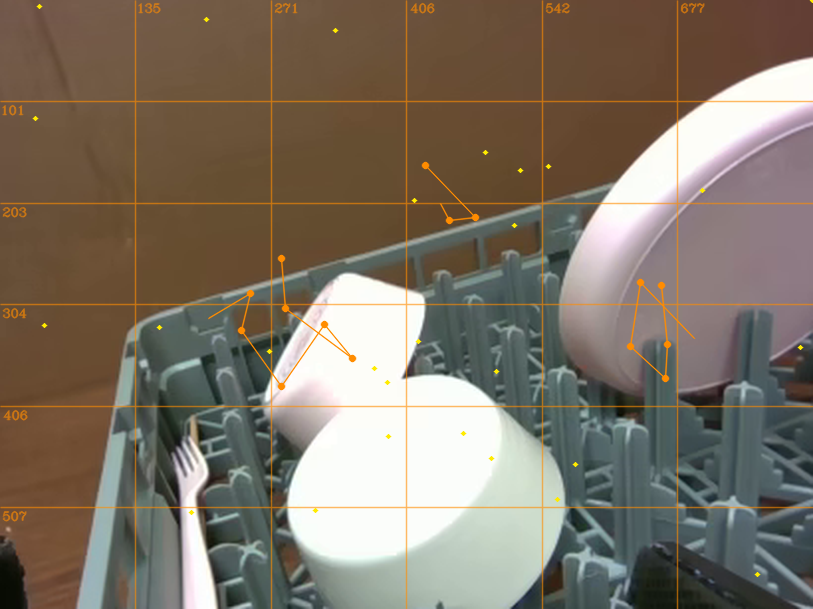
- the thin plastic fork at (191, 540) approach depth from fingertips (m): 0.189
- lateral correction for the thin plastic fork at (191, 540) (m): left 0.072
